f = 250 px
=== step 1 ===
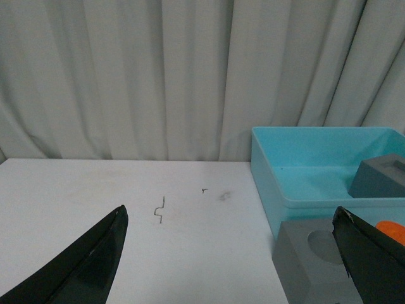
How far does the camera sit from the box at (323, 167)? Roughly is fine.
Close to 23 in.
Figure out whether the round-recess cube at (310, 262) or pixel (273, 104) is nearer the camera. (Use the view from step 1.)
The round-recess cube at (310, 262) is the nearer one.
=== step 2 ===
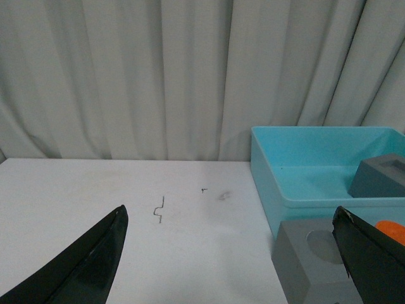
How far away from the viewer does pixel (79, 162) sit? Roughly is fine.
The camera is 24 in from pixel (79, 162).
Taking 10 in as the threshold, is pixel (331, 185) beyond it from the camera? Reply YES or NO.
YES
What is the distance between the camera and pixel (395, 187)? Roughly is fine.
It's about 16 in away.
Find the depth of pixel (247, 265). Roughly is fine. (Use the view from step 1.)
The camera is 15 in from pixel (247, 265).
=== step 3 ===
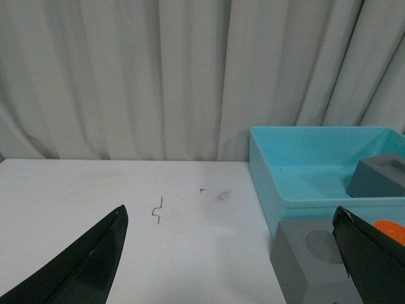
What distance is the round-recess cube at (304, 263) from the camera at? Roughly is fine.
It's roughly 11 in from the lens.
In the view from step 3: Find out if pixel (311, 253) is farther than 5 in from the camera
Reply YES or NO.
YES
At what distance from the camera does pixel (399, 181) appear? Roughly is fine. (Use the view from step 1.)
Maybe 16 in.
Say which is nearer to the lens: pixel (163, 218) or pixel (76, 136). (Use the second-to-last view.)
Pixel (163, 218) sits closer.
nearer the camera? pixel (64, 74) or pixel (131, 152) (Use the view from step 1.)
Pixel (64, 74) is the nearer one.
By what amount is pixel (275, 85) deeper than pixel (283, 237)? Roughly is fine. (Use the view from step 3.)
By about 7 in.
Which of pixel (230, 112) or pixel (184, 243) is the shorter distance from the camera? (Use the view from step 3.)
Pixel (184, 243).
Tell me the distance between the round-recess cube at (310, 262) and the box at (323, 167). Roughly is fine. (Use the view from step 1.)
Somewhere around 14 in.
